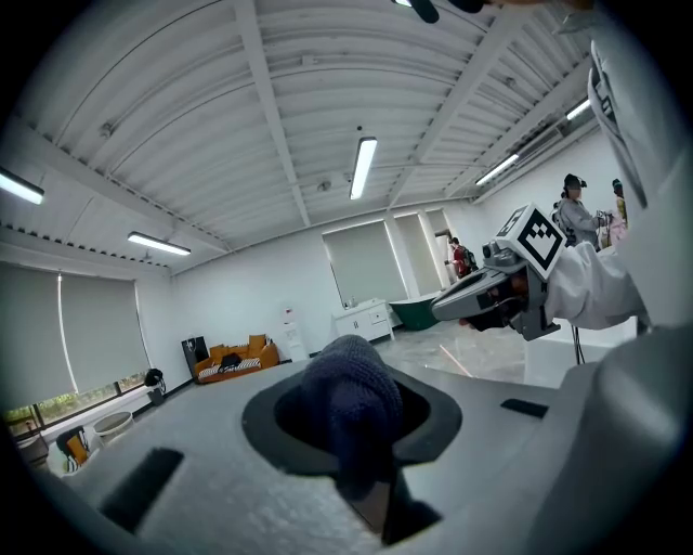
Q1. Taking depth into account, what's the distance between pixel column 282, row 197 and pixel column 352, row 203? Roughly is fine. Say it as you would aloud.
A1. One hundred forty-seven centimetres

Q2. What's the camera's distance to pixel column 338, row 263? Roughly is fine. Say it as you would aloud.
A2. Three hundred forty-nine centimetres

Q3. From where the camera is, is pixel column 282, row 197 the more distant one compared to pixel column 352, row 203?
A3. No

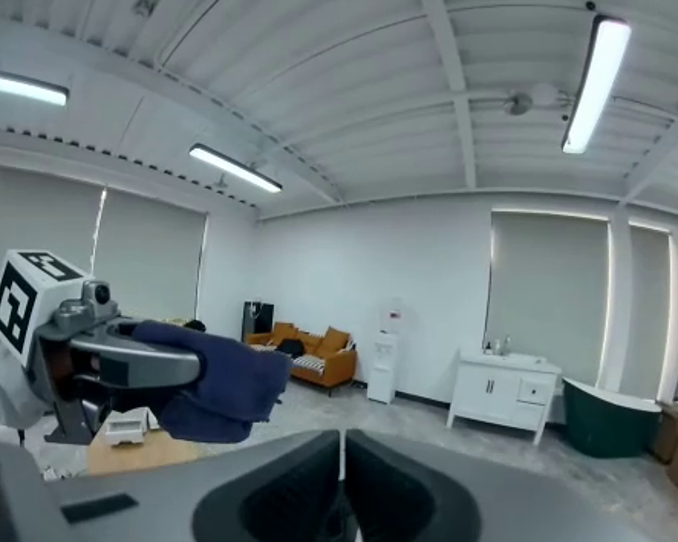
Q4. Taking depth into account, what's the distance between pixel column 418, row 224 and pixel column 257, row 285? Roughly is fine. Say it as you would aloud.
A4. Two hundred ninety-eight centimetres

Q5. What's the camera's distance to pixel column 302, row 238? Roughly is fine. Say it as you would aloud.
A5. Three hundred eighty-nine centimetres

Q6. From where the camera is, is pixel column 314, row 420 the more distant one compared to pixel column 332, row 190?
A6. No

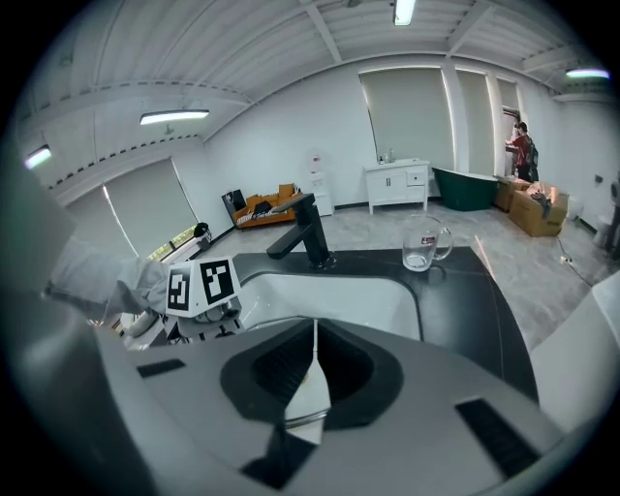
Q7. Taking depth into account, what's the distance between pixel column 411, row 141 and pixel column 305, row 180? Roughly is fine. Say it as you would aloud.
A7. Two hundred fourteen centimetres

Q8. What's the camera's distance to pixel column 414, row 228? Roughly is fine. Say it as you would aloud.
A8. Twenty-five centimetres

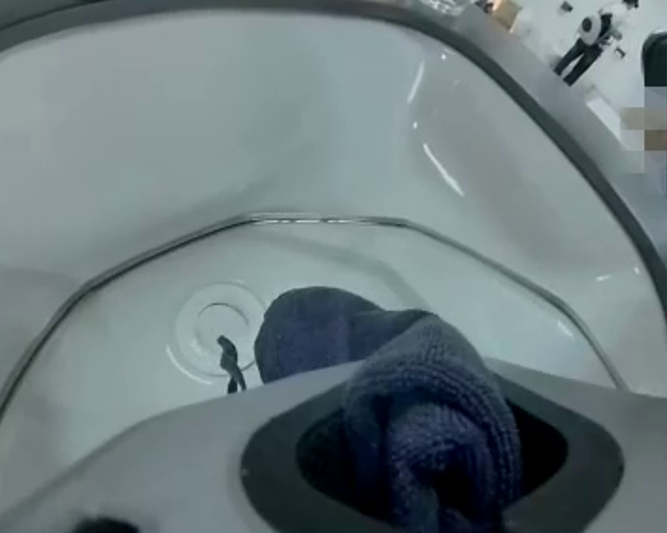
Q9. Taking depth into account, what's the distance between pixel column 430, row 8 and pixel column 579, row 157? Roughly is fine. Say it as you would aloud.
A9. Eighteen centimetres

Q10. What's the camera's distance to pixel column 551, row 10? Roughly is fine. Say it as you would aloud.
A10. Two hundred forty centimetres

